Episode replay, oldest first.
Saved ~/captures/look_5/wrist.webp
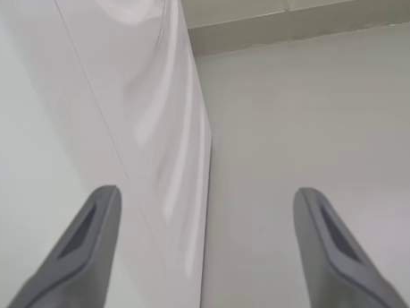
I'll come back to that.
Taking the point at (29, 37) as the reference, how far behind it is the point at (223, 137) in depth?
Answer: ~586 millimeters
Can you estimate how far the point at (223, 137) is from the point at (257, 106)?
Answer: ~105 millimeters
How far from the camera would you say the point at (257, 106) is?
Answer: ~858 millimeters
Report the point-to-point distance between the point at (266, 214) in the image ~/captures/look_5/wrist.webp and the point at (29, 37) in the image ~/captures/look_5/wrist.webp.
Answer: ~476 millimeters
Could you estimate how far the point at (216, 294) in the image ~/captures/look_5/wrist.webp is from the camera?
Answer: ~547 millimeters
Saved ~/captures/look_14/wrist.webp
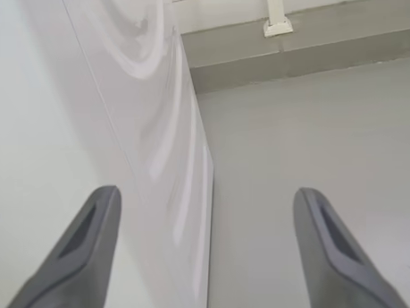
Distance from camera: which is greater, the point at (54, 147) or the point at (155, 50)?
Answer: The point at (155, 50)
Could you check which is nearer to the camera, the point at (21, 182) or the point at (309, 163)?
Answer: The point at (21, 182)
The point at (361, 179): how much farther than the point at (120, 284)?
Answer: ~386 millimeters
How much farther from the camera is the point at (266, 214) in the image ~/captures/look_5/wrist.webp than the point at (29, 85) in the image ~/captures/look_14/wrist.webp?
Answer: 372 millimeters
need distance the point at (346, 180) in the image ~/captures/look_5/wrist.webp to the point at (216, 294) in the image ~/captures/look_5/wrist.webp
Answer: ~262 millimeters
